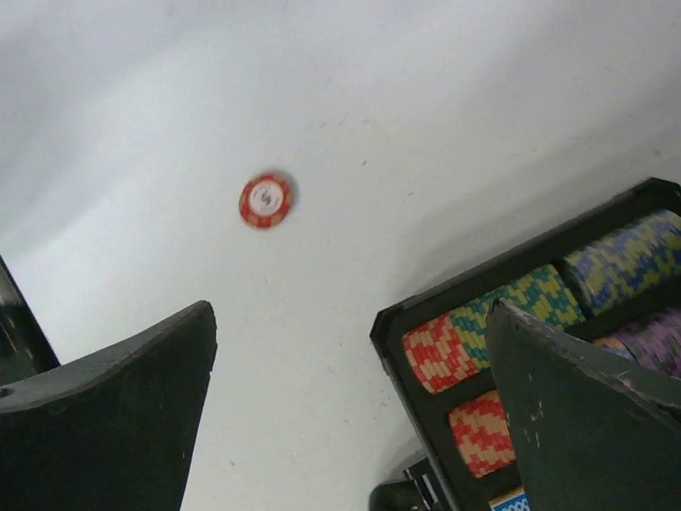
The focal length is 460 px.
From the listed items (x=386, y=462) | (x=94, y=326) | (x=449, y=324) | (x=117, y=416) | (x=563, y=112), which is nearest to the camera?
(x=117, y=416)

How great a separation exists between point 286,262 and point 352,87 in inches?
5.91

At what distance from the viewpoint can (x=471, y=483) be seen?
0.255 metres

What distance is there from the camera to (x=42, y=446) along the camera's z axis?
0.216 feet

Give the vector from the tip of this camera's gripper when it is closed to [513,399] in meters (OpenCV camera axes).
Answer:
(0.044, 0.021, -0.027)

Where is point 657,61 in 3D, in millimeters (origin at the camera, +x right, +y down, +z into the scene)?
(238, -146, 335)

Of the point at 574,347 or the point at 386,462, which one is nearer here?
the point at 574,347

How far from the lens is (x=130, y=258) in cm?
37.1

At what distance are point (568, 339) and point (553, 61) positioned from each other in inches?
12.44

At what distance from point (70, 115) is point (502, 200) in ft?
1.220

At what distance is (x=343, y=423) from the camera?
1.060ft

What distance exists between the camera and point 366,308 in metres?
0.335

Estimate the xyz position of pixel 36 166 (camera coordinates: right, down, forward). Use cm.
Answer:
(-26.3, -7.7, 40.0)

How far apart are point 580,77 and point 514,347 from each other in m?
0.304

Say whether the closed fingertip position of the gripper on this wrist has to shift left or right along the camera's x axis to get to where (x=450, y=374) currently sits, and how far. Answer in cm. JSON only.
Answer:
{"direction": "right", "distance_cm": 6.0}

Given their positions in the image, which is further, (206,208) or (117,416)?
(206,208)

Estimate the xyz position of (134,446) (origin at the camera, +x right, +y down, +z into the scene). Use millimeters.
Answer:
(-42, 39, 93)

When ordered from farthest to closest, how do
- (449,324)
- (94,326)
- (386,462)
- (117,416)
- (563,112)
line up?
(94,326), (563,112), (386,462), (449,324), (117,416)

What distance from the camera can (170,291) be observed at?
36.1 centimetres

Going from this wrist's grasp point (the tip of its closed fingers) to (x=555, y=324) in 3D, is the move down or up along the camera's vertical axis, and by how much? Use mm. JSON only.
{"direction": "down", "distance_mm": 21}

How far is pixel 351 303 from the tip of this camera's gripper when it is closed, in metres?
0.189

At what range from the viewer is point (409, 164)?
35.0 cm

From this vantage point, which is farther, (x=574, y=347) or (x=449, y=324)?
(x=449, y=324)

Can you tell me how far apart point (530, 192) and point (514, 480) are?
0.639ft

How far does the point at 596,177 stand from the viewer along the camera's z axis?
0.327 meters

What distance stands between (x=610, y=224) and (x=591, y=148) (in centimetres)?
8.7

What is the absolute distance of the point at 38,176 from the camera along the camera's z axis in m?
0.398
